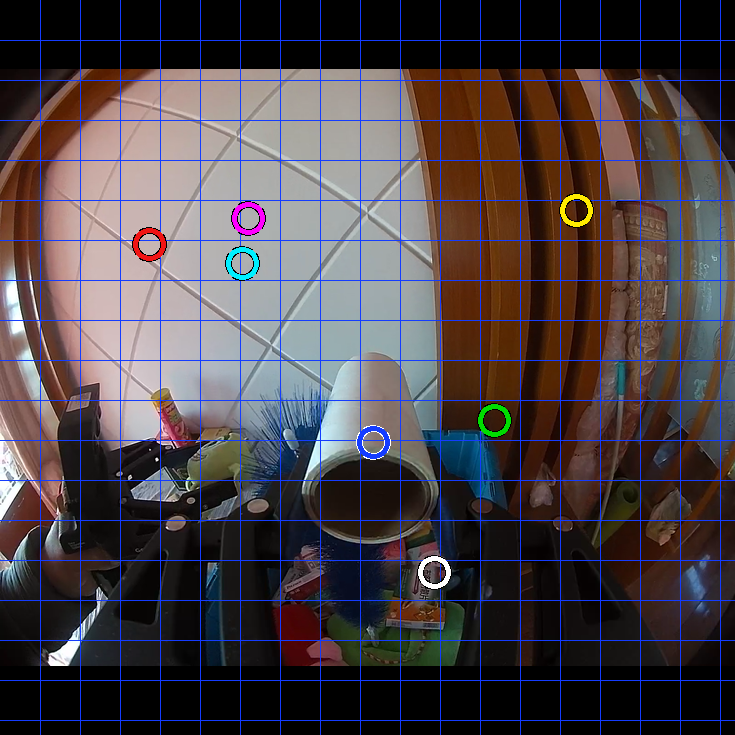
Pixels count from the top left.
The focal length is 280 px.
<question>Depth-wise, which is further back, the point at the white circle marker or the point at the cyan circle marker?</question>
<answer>point at the cyan circle marker</answer>
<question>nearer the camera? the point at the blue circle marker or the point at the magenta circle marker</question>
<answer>point at the blue circle marker</answer>
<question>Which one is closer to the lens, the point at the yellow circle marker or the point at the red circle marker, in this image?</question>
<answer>point at the yellow circle marker</answer>
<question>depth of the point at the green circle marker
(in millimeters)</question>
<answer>672</answer>
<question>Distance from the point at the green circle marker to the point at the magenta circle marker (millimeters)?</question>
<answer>805</answer>
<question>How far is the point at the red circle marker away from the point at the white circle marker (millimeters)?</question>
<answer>1061</answer>
